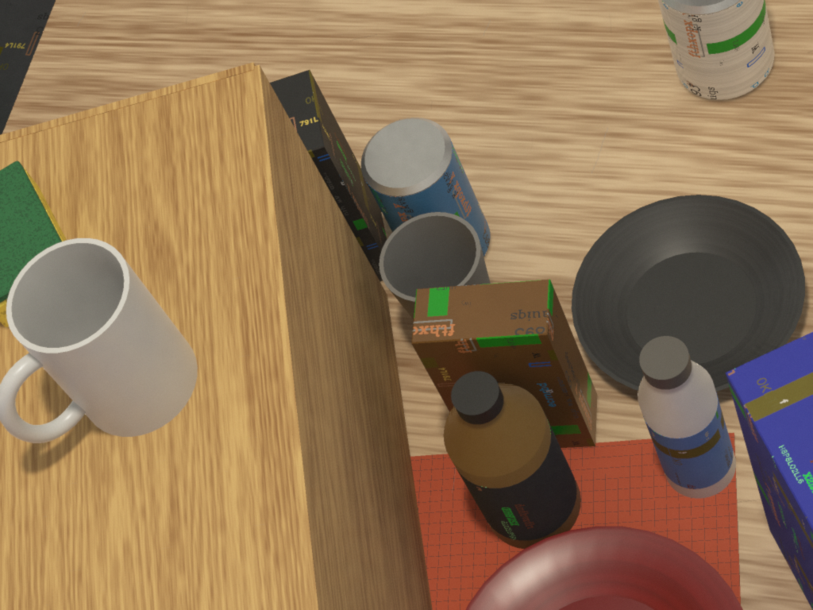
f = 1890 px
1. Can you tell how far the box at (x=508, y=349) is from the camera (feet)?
3.9
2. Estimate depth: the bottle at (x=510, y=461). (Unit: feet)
3.8
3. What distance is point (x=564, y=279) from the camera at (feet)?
4.5
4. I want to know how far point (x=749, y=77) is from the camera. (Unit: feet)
4.6
